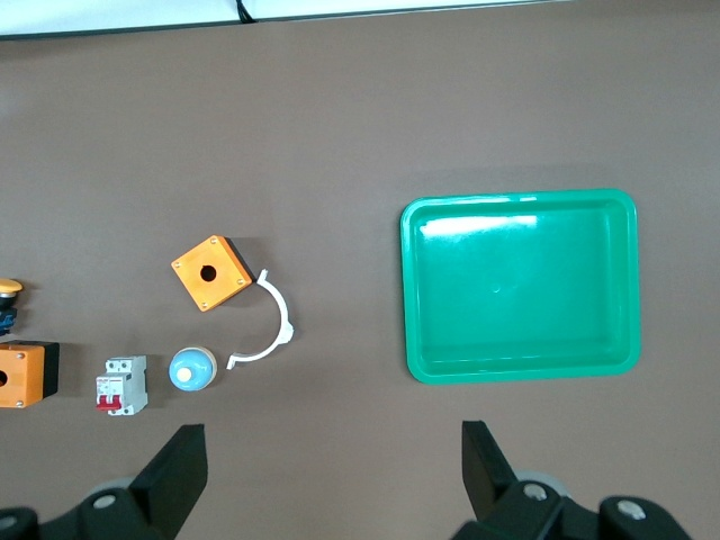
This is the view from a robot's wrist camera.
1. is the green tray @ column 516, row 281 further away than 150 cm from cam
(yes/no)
No.
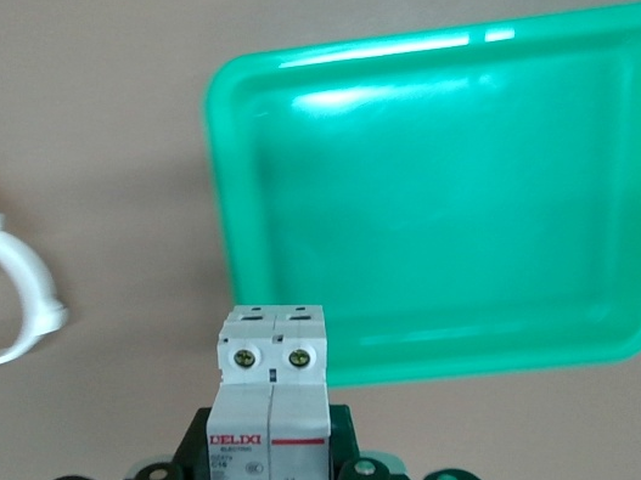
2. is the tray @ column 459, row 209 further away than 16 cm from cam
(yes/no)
Yes.
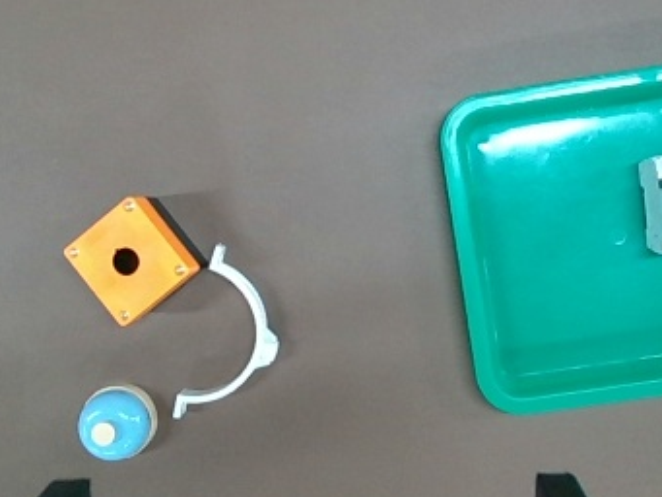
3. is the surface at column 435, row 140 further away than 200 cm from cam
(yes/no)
No.
